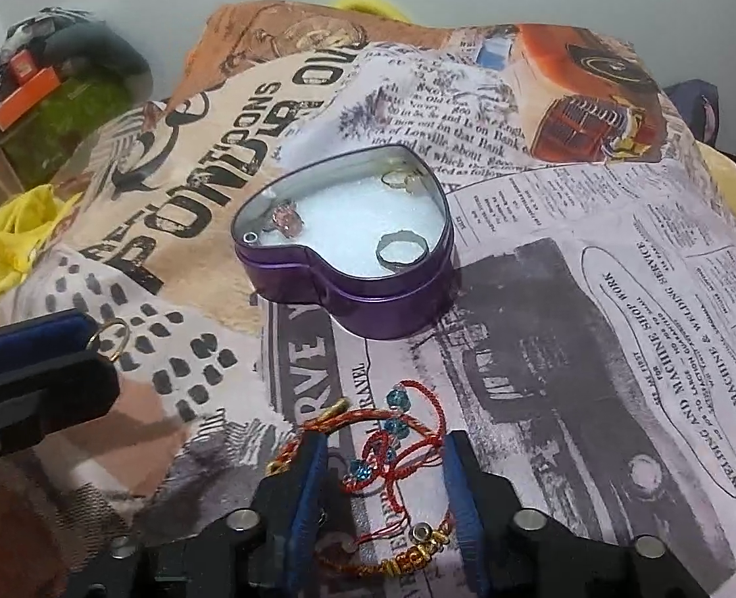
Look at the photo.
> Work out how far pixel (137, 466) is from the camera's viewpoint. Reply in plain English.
Pixel (137, 466) sits about 4.8 in away.
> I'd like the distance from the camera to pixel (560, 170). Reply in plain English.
Depth: 8.7 in.
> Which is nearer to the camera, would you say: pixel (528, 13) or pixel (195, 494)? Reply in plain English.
pixel (195, 494)
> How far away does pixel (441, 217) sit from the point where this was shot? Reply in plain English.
I'd estimate 6.7 in.
